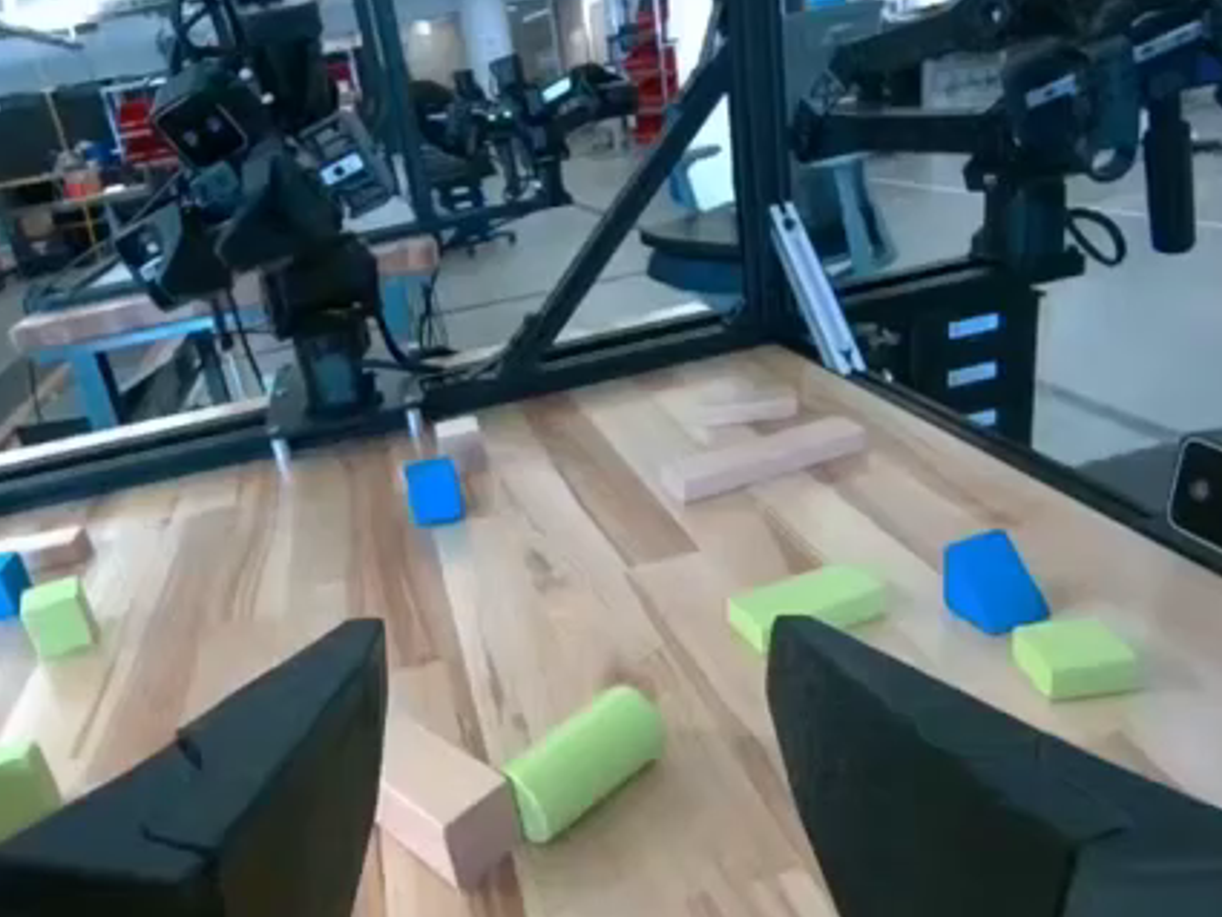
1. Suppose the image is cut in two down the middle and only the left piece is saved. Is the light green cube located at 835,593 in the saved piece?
no
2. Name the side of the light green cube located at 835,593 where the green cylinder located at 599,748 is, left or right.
left
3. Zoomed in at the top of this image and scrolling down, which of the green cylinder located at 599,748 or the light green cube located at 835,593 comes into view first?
the light green cube
